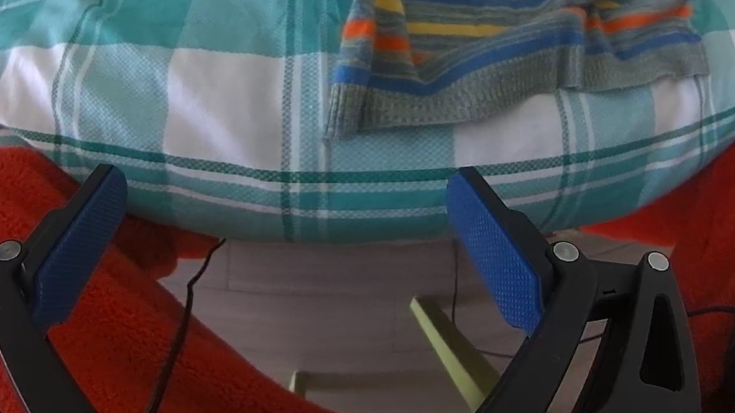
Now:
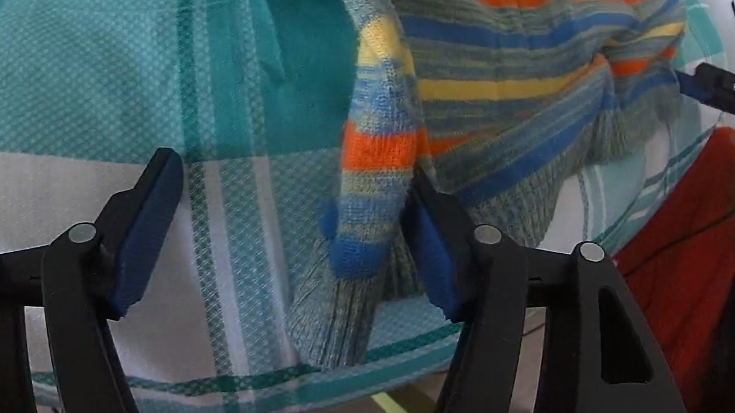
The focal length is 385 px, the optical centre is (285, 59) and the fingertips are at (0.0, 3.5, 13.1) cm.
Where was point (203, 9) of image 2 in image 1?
out of view
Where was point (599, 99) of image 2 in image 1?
[557, 33]
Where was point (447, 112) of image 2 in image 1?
[434, 41]
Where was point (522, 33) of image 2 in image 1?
out of view
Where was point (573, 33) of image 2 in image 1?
out of view
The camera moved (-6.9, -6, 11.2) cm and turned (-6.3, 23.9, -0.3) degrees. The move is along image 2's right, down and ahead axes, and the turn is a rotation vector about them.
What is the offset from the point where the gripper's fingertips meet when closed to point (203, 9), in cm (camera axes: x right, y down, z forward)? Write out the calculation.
In image 1: out of view, so can't triangulate
Depth: about 13.6 cm
Right of the camera = (x - centre x) * depth / focal length = (203 - 285) * 13.6 / 385 = -2.9 cm
Down from the camera = (y - centre y) * depth / focal length = (9 - 59) * 13.6 / 385 = -1.8 cm
Offset = (right, down, depth) - fingertips = (-2.9, -1.8, 13.6) - (0.0, 3.5, 13.1) = (-2.9, -5.3, 0.5) cm
Is that point where the fingertips would close? no
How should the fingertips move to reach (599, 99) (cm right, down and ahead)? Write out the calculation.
In image 1: (557, 33)
Lens distortion: too large to triangulate
Depth: about 13.6 cm
Right of the camera: about 14.9 cm
Down from the camera: about 1.9 cm
Offset = (right, down, depth) - fingertips = (14.9, 1.9, 13.6) - (0.0, 3.5, 13.1) = (14.9, -1.6, 0.5) cm
Is that point where the fingertips would close? no
